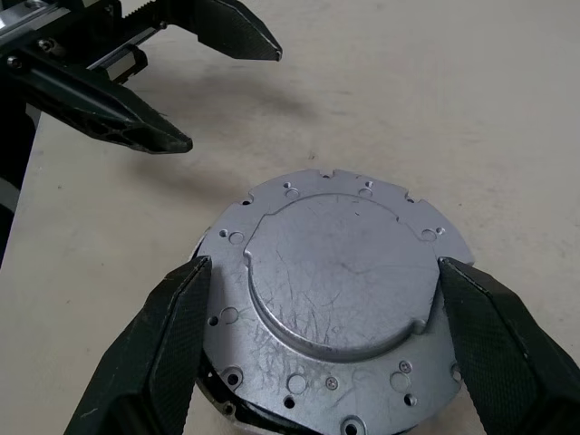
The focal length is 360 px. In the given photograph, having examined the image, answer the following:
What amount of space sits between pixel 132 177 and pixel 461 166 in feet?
0.58

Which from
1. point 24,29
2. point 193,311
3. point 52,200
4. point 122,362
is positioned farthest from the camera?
point 52,200

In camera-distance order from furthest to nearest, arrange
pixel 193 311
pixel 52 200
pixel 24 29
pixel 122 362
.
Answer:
1. pixel 52 200
2. pixel 24 29
3. pixel 193 311
4. pixel 122 362

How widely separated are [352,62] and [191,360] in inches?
8.82

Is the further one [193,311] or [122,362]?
[193,311]

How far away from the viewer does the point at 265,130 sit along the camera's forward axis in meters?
0.21

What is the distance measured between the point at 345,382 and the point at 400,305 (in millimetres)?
24

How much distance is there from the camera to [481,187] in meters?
0.18

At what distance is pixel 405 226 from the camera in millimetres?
107

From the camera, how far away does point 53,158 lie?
0.650 ft

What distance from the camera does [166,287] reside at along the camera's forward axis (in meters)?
0.08

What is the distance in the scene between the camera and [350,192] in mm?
117

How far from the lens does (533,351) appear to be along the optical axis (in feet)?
0.21

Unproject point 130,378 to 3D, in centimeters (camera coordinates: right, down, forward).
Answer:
(-2.6, 2.7, 6.0)

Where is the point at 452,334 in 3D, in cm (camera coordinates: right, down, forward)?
(4.3, 2.9, 9.0)

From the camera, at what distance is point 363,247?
10.2cm

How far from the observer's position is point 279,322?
0.09 meters

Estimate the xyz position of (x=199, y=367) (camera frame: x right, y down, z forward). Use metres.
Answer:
(-0.021, 0.037, 0.089)

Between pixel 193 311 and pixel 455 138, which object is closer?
pixel 193 311

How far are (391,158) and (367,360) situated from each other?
137 millimetres

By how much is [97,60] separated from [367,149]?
0.14 meters

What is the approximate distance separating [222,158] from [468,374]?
15.8cm
